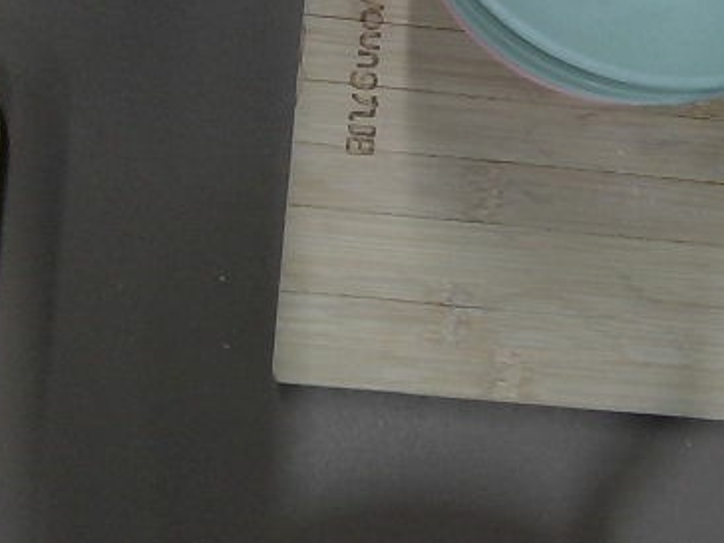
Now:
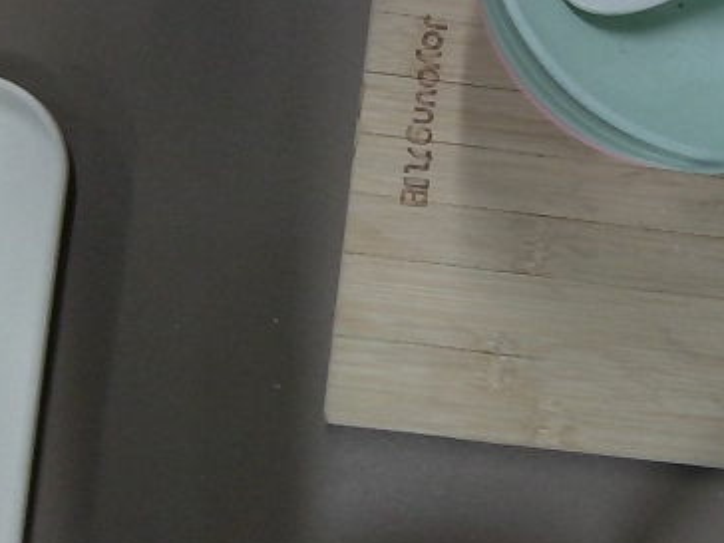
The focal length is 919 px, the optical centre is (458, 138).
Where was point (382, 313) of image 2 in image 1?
[331, 266]
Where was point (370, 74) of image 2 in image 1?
[311, 17]
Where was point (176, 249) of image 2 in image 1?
[115, 207]
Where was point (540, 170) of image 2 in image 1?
[491, 113]
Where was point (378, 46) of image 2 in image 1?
out of view
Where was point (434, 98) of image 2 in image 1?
[379, 41]
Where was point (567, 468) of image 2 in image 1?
[529, 421]
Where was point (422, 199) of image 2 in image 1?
[369, 147]
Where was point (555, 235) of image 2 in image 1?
[509, 181]
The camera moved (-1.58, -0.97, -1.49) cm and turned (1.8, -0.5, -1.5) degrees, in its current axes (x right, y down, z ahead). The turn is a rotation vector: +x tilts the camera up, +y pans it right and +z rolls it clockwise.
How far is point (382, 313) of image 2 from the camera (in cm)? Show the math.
Match in image 1: (331, 266)
Lens distortion: small
Without the rotation = (331, 266) rotated by (-1.8, 0.5, 1.5) degrees = (335, 292)
Disparity in x = 335 − 382 = -47 px
Pixels from centre = 335 − 458 = -123 px
Depth = (focal length × move right − pixels from centre × move ahead) ÷ disparity = (919 × (-1.58) − (-123) × (-1.49)) ÷ (-47) = (-1452.02 − 183.27) ÷ (-47) = -1635.29 ÷ (-47) = 34.8 cm
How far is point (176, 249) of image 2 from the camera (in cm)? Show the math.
Match in image 1: (115, 207)
Lens distortion: small
Without the rotation = (115, 207) rotated by (-1.8, 0.5, 1.5) degrees = (121, 227)
Disparity in x = 121 − 176 = -55 px
Pixels from centre = 121 − 458 = -337 px
Depth = (focal length × move right − pixels from centre × move ahead) ÷ disparity = (919 × (-1.58) − (-337) × (-1.49)) ÷ (-55) = (-1452.02 − 502.13) ÷ (-55) = -1954.15 ÷ (-55) = 35.5 cm
